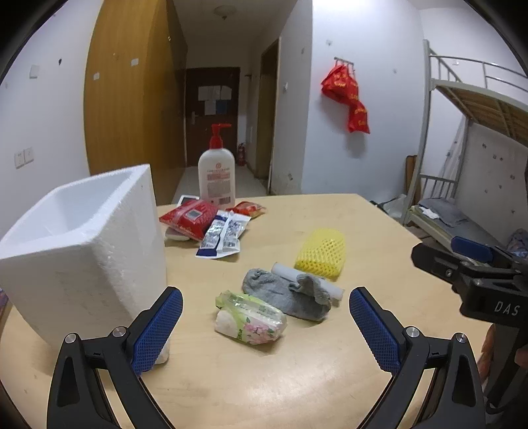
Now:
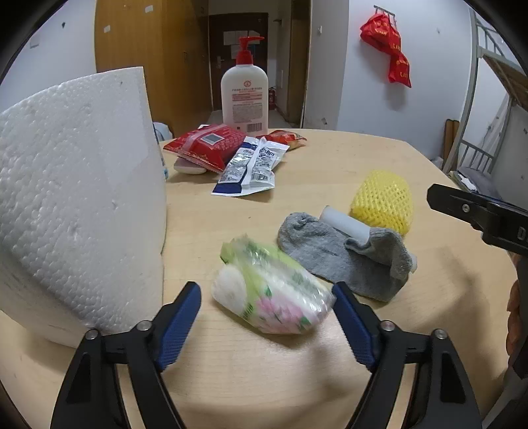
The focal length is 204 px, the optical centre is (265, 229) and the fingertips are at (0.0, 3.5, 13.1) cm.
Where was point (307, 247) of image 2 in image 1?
[262, 290]
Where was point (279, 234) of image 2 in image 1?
[243, 283]
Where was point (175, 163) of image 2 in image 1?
[166, 231]
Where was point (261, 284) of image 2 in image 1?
[243, 316]
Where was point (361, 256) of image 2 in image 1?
[299, 293]
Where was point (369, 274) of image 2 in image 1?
[307, 304]
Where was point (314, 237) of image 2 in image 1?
[266, 283]
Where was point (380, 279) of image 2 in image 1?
[315, 306]
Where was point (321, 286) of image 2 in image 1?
[276, 310]
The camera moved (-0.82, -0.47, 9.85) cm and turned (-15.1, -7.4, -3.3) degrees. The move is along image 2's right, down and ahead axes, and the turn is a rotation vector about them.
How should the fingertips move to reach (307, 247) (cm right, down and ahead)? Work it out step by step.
In image 1: (262, 290)
Lens distortion: small
With the camera's turn undone = (262, 290) rotated by (15.1, 7.4, 3.3) degrees = (286, 235)
Parallax in x = 286 - 307 = -21 px
Pixels from centre = 286 - 265 = 21 px
Depth = (focal length * move right - pixels from centre * move ahead) / parallax = (204 * (-0.82) - 21 * 9.85) / (-21) = (-167.28 - 206.85) / (-21) = -374.13 / (-21) = 17.8 cm
Right of the camera = (x - centre x) * depth / focal length = (307 - 265) * 17.8 / 204 = 3.7 cm
Down from the camera = (y - centre y) * depth / focal length = (247 - 229) * 17.8 / 204 = 1.6 cm
From the fingertips = (right, down, depth) - fingertips = (3.7, 1.6, 17.8) - (0.0, 3.5, 13.1) = (3.7, -1.9, 4.7) cm
Between the fingers? no
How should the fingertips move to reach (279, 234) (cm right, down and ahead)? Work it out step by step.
In image 1: (243, 283)
Lens distortion: small
With the camera's turn undone = (243, 283) rotated by (15.1, 7.4, 3.3) degrees = (268, 227)
Parallax in x = 268 - 279 = -11 px
Pixels from centre = 268 - 265 = 3 px
Depth = (focal length * move right - pixels from centre * move ahead) / parallax = (204 * (-0.82) - 3 * 9.85) / (-11) = (-167.28 - 29.55) / (-11) = -196.83 / (-11) = 17.9 cm
Right of the camera = (x - centre x) * depth / focal length = (279 - 265) * 17.9 / 204 = 1.2 cm
Down from the camera = (y - centre y) * depth / focal length = (234 - 229) * 17.9 / 204 = 0.4 cm
From the fingertips = (right, down, depth) - fingertips = (1.2, 0.4, 17.9) - (0.0, 3.5, 13.1) = (1.2, -3.1, 4.8) cm
Between the fingers? no
